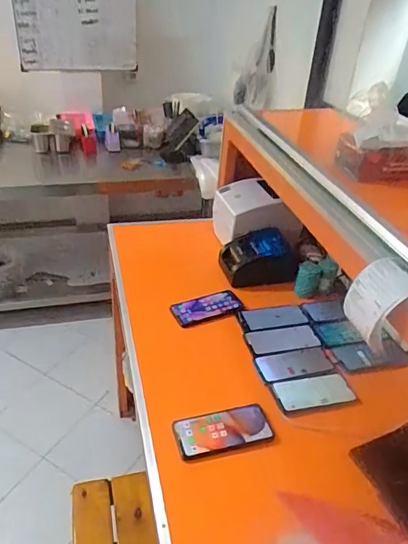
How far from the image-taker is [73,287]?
2.243 metres

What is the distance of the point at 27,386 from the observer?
1.990 meters

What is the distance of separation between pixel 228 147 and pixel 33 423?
135.3 cm

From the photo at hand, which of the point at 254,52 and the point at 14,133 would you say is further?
the point at 14,133

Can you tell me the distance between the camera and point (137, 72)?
2.370 m

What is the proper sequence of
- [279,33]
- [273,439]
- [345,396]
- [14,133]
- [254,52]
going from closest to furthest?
[273,439], [345,396], [279,33], [254,52], [14,133]

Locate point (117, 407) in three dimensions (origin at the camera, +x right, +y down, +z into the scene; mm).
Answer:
(-358, 562, 1866)

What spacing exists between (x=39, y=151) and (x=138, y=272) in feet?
3.273

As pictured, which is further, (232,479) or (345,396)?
(232,479)

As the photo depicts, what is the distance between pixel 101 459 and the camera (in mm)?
1726

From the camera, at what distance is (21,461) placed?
5.555 ft

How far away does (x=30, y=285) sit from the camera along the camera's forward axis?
7.328 feet

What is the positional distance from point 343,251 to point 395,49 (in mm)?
640

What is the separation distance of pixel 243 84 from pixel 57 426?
1.556 metres

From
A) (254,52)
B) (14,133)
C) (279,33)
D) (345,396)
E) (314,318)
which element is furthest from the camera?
(14,133)

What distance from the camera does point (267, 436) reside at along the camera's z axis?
80.1cm

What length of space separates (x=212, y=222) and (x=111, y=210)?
118.6 cm

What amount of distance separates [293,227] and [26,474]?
52.36 inches

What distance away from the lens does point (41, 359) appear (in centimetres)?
208.9

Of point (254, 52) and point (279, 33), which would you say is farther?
point (254, 52)

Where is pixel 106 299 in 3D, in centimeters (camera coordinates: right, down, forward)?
(-48.0, 13.4, 222.7)

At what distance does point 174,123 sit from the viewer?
2.086m

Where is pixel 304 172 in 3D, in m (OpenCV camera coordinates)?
(0.243, -0.242, 1.113)
